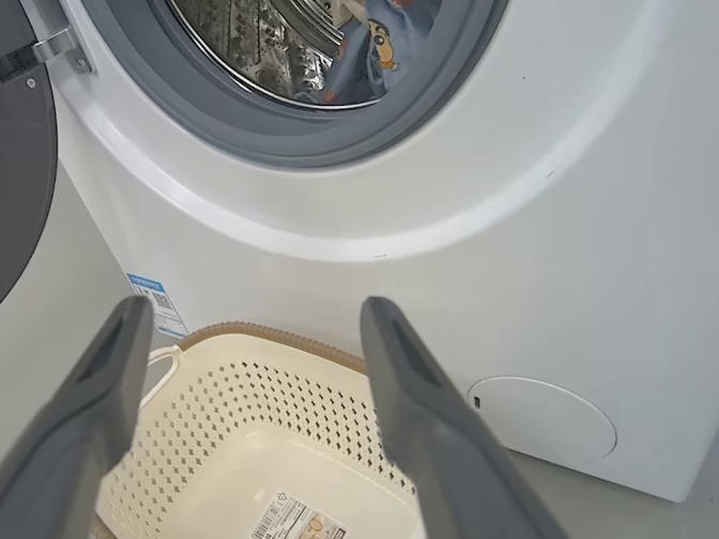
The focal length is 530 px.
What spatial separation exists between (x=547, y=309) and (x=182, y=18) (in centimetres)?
35.4

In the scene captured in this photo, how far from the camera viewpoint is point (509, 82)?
29.0 cm

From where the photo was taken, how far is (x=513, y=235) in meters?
0.34

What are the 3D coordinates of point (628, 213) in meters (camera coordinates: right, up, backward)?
(0.133, 0.029, -0.297)

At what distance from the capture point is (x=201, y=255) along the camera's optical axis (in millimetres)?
495

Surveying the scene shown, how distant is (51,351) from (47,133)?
416 mm

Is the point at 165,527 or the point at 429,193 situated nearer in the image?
the point at 429,193

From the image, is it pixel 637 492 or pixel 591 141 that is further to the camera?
pixel 637 492

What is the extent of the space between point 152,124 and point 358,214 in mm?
193

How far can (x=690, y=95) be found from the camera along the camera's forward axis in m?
0.25

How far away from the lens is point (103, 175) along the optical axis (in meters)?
0.48

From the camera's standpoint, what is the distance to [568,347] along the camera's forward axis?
382mm

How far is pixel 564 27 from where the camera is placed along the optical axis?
0.26 metres

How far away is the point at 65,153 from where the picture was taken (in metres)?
0.48

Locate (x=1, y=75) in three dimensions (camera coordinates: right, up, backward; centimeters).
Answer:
(-28.1, 15.4, -35.5)

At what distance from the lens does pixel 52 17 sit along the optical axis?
365 millimetres

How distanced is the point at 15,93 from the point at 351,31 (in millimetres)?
287

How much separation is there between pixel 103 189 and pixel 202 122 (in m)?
0.18

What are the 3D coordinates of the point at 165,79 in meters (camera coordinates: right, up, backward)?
(-0.151, 0.150, -0.382)

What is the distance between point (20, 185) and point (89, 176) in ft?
0.31

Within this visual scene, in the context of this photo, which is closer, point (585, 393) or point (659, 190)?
point (659, 190)
